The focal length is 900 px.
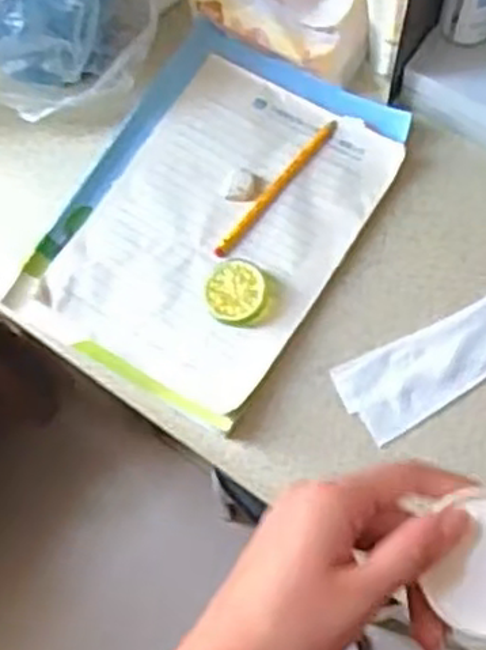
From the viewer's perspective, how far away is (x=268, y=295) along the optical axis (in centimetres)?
66.8

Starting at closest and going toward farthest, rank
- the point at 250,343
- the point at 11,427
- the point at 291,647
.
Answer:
the point at 291,647 → the point at 250,343 → the point at 11,427

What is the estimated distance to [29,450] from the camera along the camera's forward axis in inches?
53.60

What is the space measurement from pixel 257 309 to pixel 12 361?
73.7 cm

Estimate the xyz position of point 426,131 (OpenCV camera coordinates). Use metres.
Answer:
(0.144, -0.152, 0.700)

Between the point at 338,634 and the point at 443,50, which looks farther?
the point at 443,50

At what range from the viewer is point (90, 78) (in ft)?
2.286

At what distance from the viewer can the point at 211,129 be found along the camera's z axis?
0.707 m

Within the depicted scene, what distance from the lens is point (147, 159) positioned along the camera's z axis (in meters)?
0.702

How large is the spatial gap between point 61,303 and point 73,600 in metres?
0.853

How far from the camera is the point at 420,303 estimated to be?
0.668 meters

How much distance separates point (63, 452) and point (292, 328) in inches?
31.84

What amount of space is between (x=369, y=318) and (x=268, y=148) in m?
0.158

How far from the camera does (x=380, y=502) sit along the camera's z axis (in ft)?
1.365

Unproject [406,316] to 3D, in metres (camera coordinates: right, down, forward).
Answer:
(0.120, -0.007, 0.666)

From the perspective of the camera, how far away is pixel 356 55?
2.336 feet

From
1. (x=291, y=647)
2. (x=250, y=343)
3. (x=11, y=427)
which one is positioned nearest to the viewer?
(x=291, y=647)

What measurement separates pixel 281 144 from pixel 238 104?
4.9cm

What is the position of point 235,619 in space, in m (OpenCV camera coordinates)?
(-0.003, 0.123, 0.386)

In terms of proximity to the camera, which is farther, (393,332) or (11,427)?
(11,427)

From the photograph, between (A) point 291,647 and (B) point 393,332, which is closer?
(A) point 291,647

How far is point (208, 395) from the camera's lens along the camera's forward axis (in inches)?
24.85

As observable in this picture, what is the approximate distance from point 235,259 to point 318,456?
157mm
